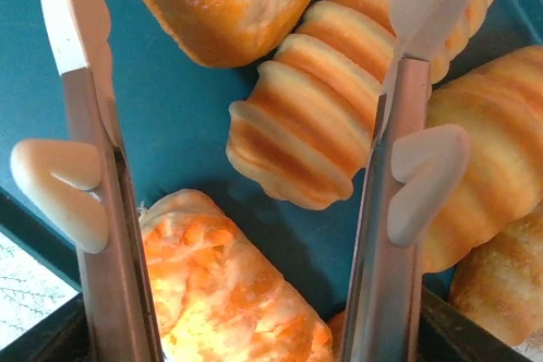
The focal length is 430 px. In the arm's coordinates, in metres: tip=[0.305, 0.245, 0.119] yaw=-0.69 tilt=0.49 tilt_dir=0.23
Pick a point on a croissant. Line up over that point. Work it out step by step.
Croissant: pixel (301, 132)
Spot straight below the gripper: (196, 232)
Error right in the picture ≈ 0.044 m
Error up in the picture ≈ 0.035 m
Picture right, in the arm's axes = (cos(yaw), sin(yaw)) = (cos(-0.69), sin(-0.69)) = (0.771, -0.637)
Picture up, in the arm's axes = (-sin(yaw), cos(yaw)) = (0.637, 0.771)
Move = error right × picture right + error up × picture up = 0.044 × (0.771, -0.637) + 0.035 × (0.637, 0.771) = (0.056, -0.001) m
Target = tip + move = (0.305, 0.245) + (0.056, -0.001) = (0.361, 0.244) m
Distance to move = √(0.056² + (-0.001)²) = 0.056 m
Already lined up (within 0.02 m)? 0.056 ≥ 0.02, so no
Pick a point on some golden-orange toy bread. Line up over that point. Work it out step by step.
Golden-orange toy bread: pixel (238, 328)
Spot straight below the gripper: (196, 232)
Error right in the picture ≈ 0.015 m
Error up in the picture ≈ -0.039 m
Picture right, in the arm's axes = (cos(yaw), sin(yaw)) = (cos(-0.69), sin(-0.69)) = (0.771, -0.637)
Picture up, in the arm's axes = (-sin(yaw), cos(yaw)) = (0.637, 0.771)
Move = error right × picture right + error up × picture up = 0.015 × (0.771, -0.637) + (-0.039) × (0.637, 0.771) = (-0.013, -0.040) m
Target = tip + move = (0.305, 0.245) + (-0.013, -0.040) = (0.292, 0.205) m
Distance to move = √((-0.013)² + (-0.040)²) = 0.042 m
Already lined up (within 0.02 m)? 0.042 ≥ 0.02, so no
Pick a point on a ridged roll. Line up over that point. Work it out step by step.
Ridged roll: pixel (503, 101)
Spot straight below the gripper: (196, 232)
Error right in the picture ≈ 0.144 m
Error up in the picture ≈ 0.047 m
Picture right, in the arm's axes = (cos(yaw), sin(yaw)) = (cos(-0.69), sin(-0.69)) = (0.771, -0.637)
Picture up, in the arm's axes = (-sin(yaw), cos(yaw)) = (0.637, 0.771)
Move = error right × picture right + error up × picture up = 0.144 × (0.771, -0.637) + 0.047 × (0.637, 0.771) = (0.141, -0.055) m
Target = tip + move = (0.305, 0.245) + (0.141, -0.055) = (0.446, 0.190) m
Distance to move = √(0.141² + (-0.055)²) = 0.151 m
Already lined up (within 0.02 m)? 0.151 ≥ 0.02, so no
